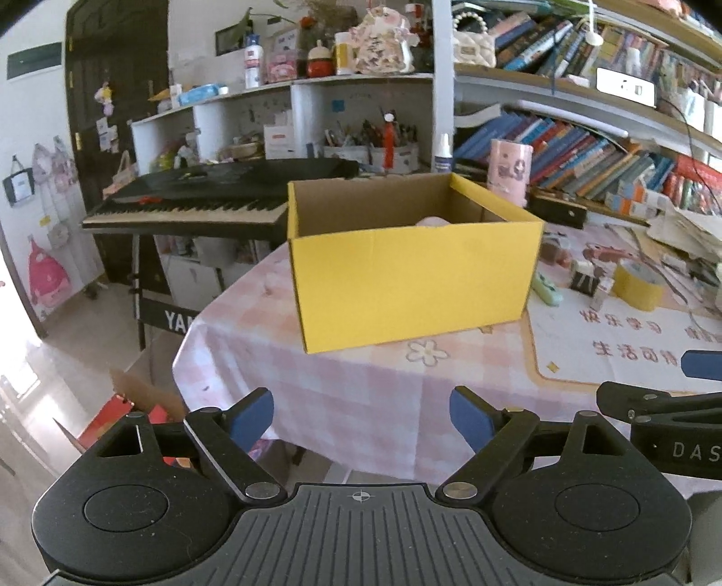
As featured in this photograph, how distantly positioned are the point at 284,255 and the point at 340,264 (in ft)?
0.829

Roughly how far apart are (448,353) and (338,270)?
0.130 meters

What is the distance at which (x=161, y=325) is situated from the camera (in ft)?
3.510

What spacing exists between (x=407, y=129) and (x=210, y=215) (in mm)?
616

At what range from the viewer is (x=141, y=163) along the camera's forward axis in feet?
3.450

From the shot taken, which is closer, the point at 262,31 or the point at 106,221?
the point at 106,221

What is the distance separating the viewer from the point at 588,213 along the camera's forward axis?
657mm

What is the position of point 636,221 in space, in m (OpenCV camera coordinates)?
(0.669, -0.219, 0.603)

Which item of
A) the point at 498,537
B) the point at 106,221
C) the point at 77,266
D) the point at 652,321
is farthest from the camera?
the point at 77,266

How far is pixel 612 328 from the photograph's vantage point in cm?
32.6

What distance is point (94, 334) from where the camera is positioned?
149.7 centimetres

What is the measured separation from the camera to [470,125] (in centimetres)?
67.0

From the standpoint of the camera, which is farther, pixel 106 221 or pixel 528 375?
pixel 106 221

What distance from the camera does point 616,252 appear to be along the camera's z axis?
51.7cm

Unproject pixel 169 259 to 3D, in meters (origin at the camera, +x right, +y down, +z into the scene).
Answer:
(-0.826, -0.217, 1.260)

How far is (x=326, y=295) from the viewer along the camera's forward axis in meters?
0.276

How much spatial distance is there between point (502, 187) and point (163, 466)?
673 millimetres

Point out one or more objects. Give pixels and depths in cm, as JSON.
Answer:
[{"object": "black keyboard", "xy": [217, 199], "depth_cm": 73.4}, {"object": "open yellow cardboard box", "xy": [415, 280], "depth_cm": 28.4}]
